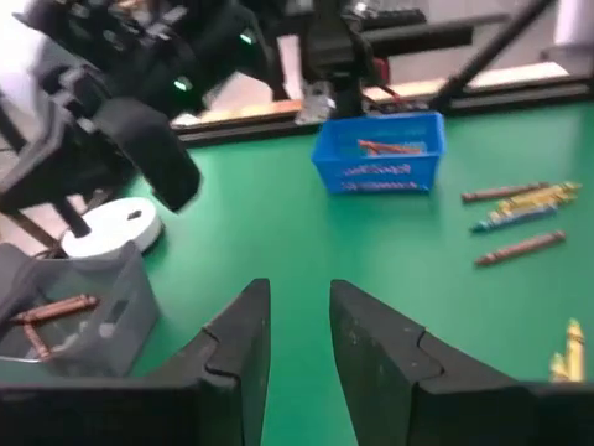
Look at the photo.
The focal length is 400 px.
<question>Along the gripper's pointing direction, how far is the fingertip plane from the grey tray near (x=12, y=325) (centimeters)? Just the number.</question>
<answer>27.7</answer>
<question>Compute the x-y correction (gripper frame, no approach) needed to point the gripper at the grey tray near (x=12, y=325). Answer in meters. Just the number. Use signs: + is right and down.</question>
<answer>[-0.288, 0.195]</answer>
